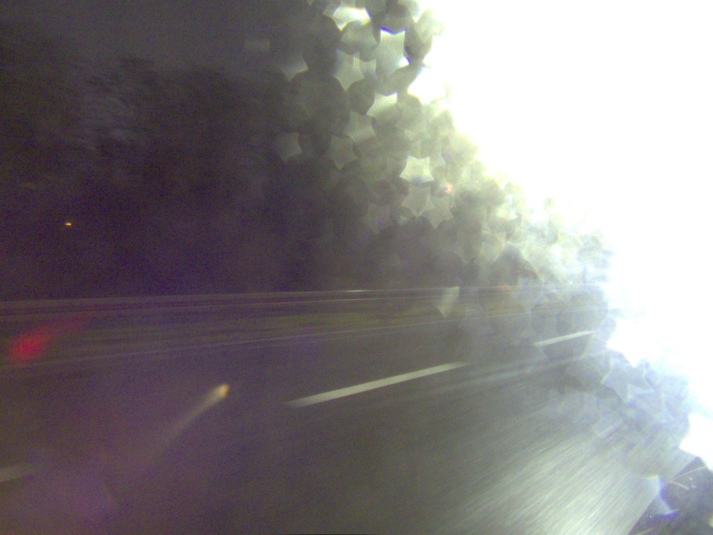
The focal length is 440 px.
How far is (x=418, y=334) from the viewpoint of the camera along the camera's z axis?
9.97 metres

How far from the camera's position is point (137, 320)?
9533mm

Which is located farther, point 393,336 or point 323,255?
point 323,255

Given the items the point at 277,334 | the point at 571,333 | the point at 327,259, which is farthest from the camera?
the point at 327,259

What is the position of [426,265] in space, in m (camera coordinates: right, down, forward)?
(4.60, -0.17, 29.58)

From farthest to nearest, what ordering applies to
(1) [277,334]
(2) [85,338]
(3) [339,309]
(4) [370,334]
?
(3) [339,309] > (4) [370,334] > (1) [277,334] > (2) [85,338]

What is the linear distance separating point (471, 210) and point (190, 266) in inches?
945

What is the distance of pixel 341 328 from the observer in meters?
9.65

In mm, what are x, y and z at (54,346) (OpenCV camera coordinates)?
(-4736, 1185, 6669)

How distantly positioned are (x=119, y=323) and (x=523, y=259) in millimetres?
29396

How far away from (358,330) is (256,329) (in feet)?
7.32

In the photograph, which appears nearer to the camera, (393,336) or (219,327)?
(219,327)

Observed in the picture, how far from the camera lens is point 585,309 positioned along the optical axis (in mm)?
16600

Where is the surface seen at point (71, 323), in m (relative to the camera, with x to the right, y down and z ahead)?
(-5.86, 1.12, 8.74)

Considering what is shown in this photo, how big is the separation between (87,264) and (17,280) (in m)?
2.64

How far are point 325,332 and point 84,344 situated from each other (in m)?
4.38

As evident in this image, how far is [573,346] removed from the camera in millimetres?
8844

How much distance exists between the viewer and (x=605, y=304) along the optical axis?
1793 cm

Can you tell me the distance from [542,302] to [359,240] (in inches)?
432

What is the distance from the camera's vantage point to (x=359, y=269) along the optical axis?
23839 millimetres

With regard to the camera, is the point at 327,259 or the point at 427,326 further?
the point at 327,259

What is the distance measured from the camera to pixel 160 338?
7.53 metres

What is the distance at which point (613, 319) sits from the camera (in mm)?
13540
